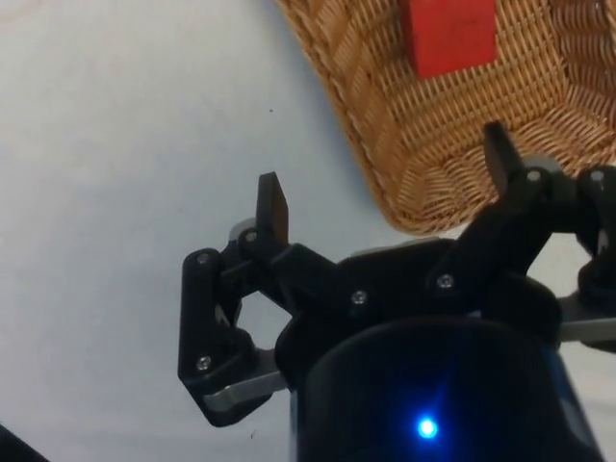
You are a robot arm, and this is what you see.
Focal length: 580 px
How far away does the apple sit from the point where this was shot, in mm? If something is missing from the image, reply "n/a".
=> n/a
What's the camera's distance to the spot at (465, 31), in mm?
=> 359 millimetres
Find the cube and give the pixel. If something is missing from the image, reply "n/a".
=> (448, 35)
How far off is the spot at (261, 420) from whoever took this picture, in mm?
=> 671 millimetres
